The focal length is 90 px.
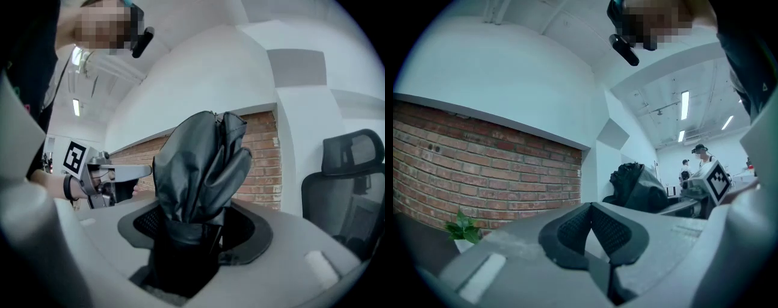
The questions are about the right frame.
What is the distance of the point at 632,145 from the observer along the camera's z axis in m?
1.56

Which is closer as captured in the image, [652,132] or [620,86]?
[620,86]

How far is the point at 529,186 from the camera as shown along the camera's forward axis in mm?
488

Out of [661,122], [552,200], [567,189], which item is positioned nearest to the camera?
[552,200]

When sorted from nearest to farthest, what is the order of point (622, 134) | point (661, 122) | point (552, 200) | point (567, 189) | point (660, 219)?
point (660, 219), point (552, 200), point (567, 189), point (622, 134), point (661, 122)

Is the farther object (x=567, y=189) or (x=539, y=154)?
(x=567, y=189)

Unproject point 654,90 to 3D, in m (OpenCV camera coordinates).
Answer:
(1.659, -1.597, 1.631)

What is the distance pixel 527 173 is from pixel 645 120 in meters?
3.42

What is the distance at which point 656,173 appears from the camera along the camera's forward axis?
8.129 ft

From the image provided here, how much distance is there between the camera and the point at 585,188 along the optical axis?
71.9 centimetres

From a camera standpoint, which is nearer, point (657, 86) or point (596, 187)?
point (596, 187)

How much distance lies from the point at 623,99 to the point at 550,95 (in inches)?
83.04

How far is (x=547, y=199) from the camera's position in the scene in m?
0.55

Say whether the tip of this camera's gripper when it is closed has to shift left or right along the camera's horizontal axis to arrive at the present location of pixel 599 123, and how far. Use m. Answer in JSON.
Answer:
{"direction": "right", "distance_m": 0.091}

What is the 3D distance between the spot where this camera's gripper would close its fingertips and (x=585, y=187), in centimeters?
64.7

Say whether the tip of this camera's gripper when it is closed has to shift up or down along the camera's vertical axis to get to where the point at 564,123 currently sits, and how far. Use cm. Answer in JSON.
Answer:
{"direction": "up", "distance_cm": 28.7}

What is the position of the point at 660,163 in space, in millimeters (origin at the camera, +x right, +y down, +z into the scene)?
(3848, 431, 4015)

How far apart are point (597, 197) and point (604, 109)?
0.72 metres

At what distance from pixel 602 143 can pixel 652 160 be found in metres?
3.06

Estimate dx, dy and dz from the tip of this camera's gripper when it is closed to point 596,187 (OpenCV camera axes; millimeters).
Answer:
(59, 181, 534)

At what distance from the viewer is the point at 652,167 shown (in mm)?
2533

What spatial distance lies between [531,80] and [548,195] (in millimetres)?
818

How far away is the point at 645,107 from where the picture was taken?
7.058 ft

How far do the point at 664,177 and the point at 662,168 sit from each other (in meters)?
0.45

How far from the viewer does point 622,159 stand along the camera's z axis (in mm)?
1291

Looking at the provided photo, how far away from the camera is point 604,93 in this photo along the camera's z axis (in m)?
0.77

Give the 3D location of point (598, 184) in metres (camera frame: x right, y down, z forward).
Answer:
(0.081, 0.209, 0.652)
